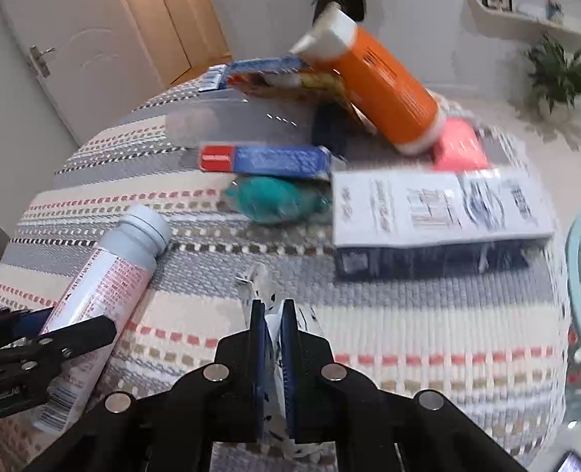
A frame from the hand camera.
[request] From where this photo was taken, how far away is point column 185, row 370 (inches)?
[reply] 6.5
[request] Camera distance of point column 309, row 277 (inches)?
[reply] 7.5
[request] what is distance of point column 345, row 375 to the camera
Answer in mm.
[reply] 77
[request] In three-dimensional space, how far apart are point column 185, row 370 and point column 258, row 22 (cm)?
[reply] 186.6
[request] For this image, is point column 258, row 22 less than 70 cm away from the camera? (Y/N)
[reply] N.
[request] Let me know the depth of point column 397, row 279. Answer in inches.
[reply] 7.0
